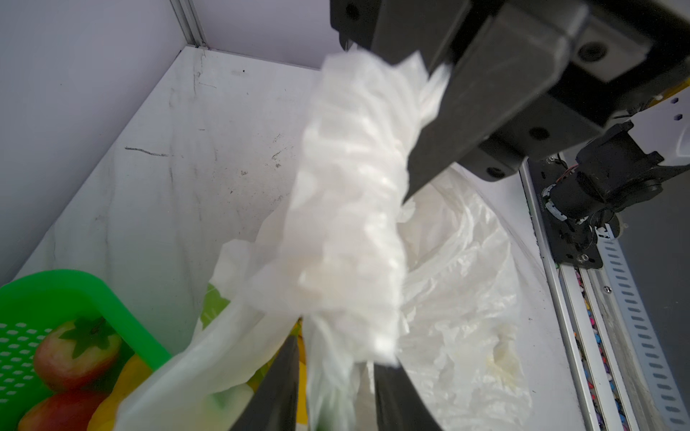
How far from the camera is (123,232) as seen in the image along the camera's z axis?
1.100 feet

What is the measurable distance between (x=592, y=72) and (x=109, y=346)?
1.249 ft

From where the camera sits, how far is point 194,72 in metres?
0.494

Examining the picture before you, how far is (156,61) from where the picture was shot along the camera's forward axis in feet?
1.595

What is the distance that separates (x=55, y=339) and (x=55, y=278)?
52mm

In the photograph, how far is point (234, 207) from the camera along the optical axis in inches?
14.46

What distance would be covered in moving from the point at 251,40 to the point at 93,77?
12.26 inches

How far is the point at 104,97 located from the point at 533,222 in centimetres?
74.1

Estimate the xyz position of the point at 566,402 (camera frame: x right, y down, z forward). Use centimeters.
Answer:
(27.6, 21.6, 29.4)

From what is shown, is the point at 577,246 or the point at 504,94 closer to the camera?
the point at 504,94

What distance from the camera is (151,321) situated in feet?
0.954

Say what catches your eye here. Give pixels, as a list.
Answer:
- plastic bag (347, 208)

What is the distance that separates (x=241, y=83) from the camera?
492 mm

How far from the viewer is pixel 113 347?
0.795ft

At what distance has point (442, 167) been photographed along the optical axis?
6.4 cm

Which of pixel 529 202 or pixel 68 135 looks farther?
pixel 529 202

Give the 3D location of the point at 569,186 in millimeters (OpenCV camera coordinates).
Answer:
(358, -38, 376)
